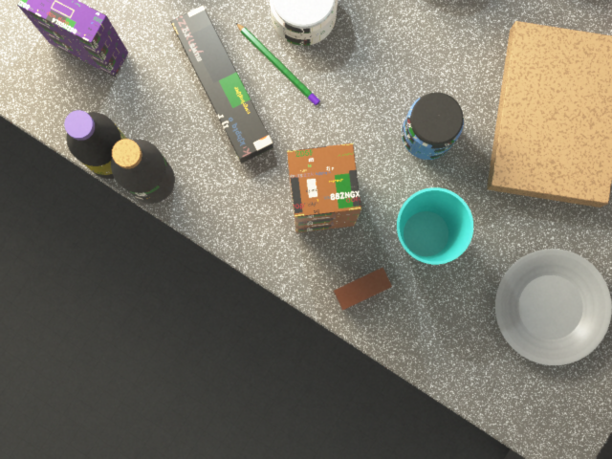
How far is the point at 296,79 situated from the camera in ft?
5.31

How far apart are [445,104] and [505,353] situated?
0.33 meters

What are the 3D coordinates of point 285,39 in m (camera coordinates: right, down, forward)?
(-0.026, -0.239, 1.623)

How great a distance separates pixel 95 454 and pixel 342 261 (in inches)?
35.02

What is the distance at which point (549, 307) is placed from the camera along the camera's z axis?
5.245 feet

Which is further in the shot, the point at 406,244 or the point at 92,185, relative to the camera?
the point at 92,185

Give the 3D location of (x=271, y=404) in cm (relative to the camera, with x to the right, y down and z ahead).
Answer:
(-6.3, 31.5, 230.9)

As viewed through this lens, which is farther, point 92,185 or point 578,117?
point 92,185

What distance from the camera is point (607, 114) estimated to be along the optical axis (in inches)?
62.09

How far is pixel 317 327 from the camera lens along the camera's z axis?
2.32 metres

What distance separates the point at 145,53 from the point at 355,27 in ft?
0.88

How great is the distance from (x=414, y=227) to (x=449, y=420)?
79.1 cm

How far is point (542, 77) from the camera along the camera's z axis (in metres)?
1.58

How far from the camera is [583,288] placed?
159.7cm

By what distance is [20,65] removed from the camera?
1627 mm

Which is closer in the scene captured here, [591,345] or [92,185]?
[591,345]

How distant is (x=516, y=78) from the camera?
158.1cm
